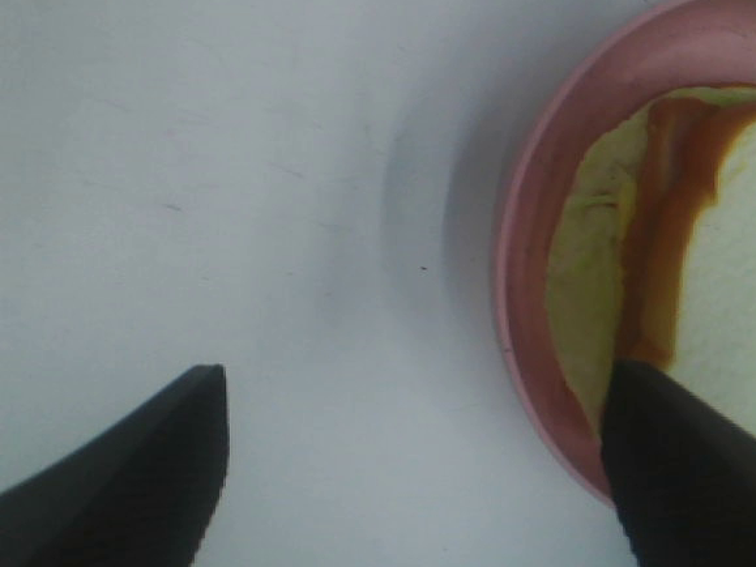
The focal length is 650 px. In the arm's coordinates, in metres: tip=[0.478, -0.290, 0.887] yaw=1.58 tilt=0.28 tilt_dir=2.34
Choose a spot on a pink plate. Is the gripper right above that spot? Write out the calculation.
Pink plate: at (522, 280)
Where the gripper would land: (337, 263)
Error right in the picture ≈ 0.069 m
Error up in the picture ≈ -0.006 m
Picture right, in the arm's axes = (cos(yaw), sin(yaw)) = (cos(1.58), sin(1.58)) = (-0.009, 1.000)
Picture up, in the arm's axes = (-sin(yaw), cos(yaw)) = (-1.000, -0.009)
Move = error right × picture right + error up × picture up = 0.069 × (-0.009, 1.000) + (-0.006) × (-1.000, -0.009) = (0.005, 0.069) m
Goal = tip + move = (0.478, -0.290) + (0.005, 0.069) = (0.483, -0.221) m
Distance to move = √(0.005² + 0.069²) = 0.069 m
Lined up (within 0.02 m)? 0.069 ≥ 0.02, so no
